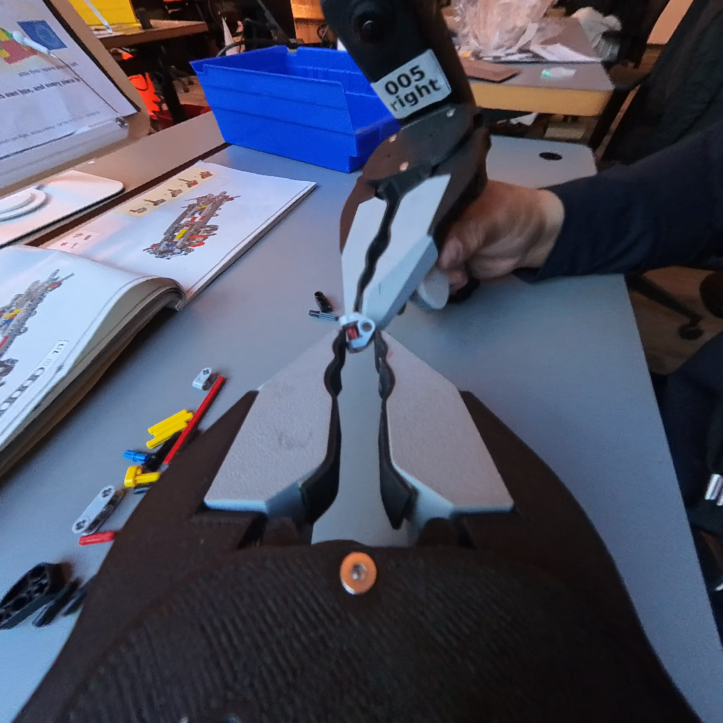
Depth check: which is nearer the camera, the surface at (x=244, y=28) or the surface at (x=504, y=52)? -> The surface at (x=504, y=52).
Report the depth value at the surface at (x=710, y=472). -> 173 mm.
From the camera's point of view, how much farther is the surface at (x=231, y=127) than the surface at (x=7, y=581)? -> 357 mm.
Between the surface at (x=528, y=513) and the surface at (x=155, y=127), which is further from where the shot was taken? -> The surface at (x=155, y=127).
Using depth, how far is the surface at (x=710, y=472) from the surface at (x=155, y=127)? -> 2911 mm.
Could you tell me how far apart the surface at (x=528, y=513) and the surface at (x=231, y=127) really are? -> 654 mm.
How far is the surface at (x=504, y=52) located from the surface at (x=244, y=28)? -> 3396 mm.
